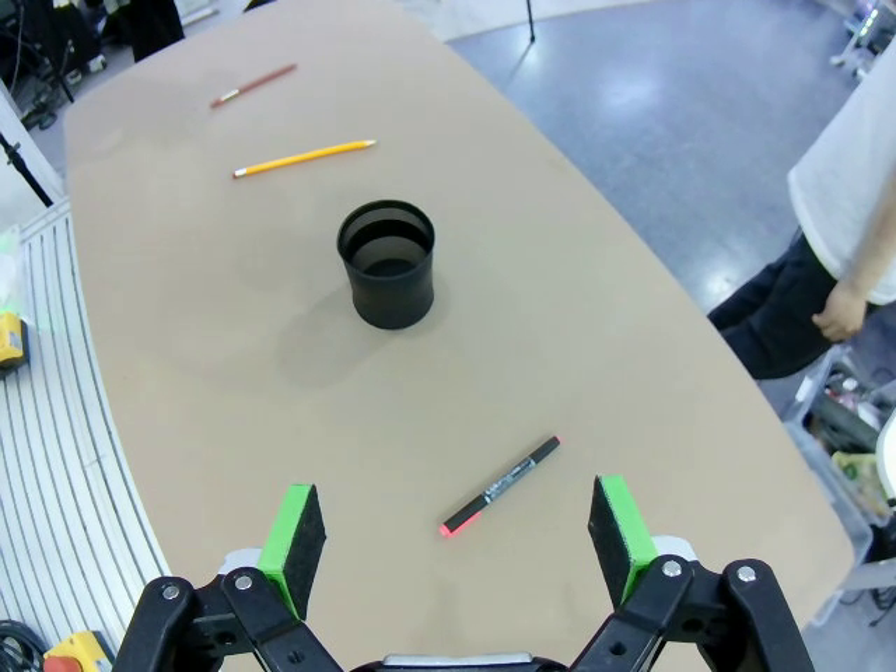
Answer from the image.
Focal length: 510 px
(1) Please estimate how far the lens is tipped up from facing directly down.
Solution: 24°.
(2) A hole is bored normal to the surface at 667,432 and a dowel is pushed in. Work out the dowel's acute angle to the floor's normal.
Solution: 0°.
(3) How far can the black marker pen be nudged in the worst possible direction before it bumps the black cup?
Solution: 16 cm.
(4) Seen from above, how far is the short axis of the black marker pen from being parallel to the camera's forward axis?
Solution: 39°.
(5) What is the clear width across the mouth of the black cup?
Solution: 7 cm.
